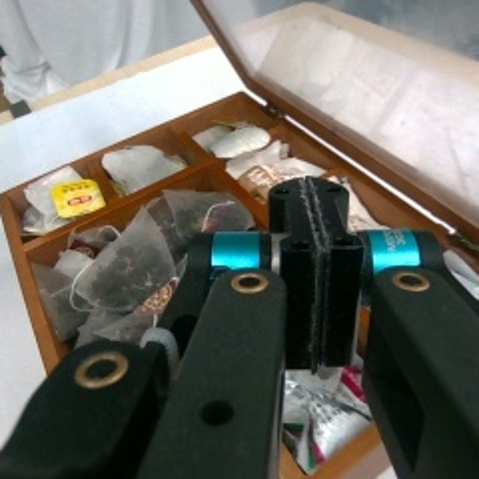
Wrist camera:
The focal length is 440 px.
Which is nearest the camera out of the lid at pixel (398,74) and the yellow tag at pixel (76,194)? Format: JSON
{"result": "lid"}
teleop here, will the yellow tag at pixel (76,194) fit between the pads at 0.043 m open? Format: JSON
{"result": true}
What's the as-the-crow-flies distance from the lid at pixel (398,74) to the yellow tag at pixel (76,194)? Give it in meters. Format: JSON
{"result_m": 0.205}
